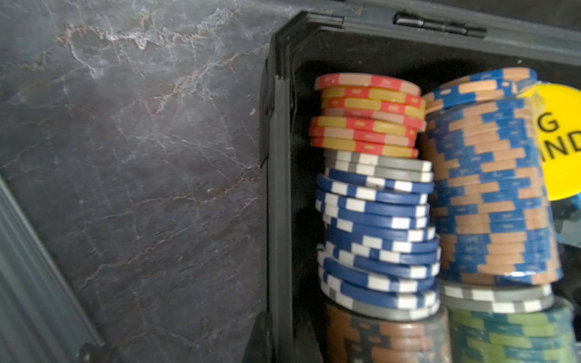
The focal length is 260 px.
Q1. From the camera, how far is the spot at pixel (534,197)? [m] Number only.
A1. 0.094

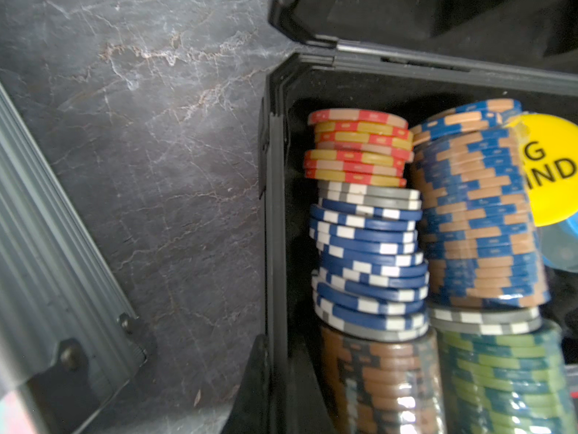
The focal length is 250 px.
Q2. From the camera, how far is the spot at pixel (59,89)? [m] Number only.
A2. 0.118

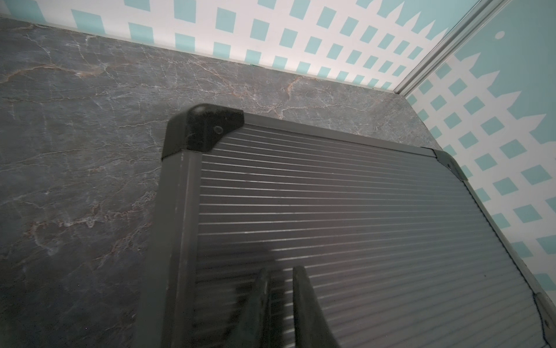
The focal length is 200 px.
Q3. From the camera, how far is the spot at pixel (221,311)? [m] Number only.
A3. 0.088

